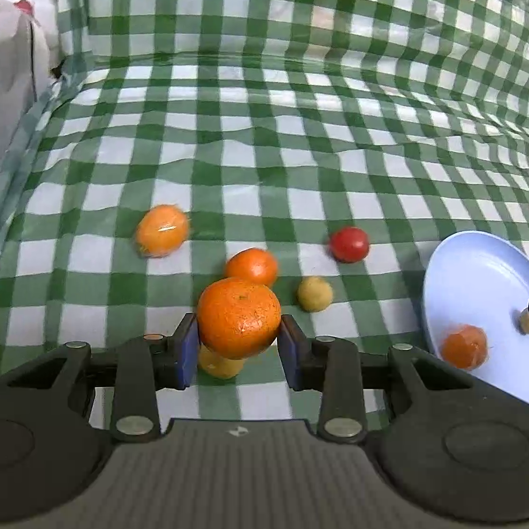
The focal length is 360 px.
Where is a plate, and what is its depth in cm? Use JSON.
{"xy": [484, 271], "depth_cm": 30.0}
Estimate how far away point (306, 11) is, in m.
0.42
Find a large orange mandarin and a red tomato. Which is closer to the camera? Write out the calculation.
Large orange mandarin: pixel (239, 316), depth ≈ 13.6 cm
Red tomato: pixel (350, 244), depth ≈ 28.9 cm
Depths: 13.6 < 28.9
Closer: large orange mandarin
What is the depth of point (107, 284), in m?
0.25
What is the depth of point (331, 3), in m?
0.41
